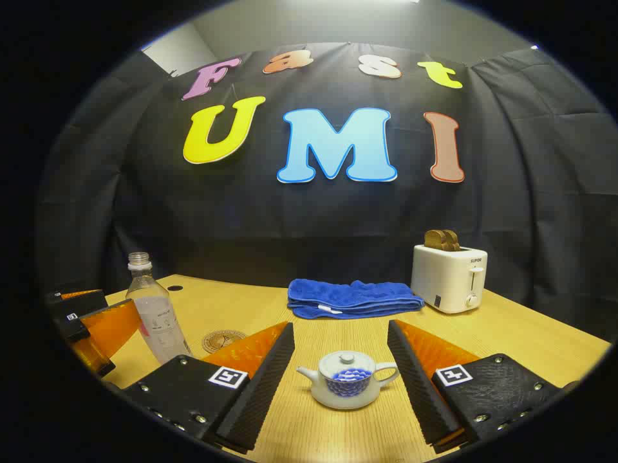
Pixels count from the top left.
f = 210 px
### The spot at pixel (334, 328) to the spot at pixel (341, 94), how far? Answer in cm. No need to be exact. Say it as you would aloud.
Eighty-eight centimetres.

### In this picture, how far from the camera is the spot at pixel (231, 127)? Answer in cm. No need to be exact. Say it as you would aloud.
Sixty-five centimetres.

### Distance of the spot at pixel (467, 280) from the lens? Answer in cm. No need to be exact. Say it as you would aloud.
Thirty-four centimetres.

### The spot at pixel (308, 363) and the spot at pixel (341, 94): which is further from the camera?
The spot at pixel (341, 94).

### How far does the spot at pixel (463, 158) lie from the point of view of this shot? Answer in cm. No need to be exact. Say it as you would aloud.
Fifty-eight centimetres.

